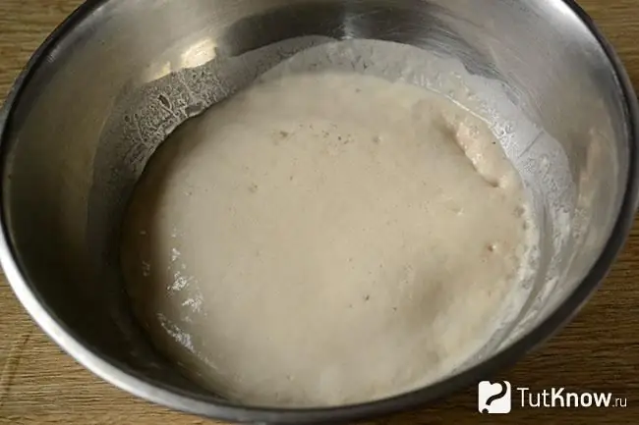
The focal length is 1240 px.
Input: What would you say the width of the beige liquid dough is? Round it.
Output: 0.16 m
Input: From the camera, how far is the beige liquid dough? Round it.
Output: 0.50 m
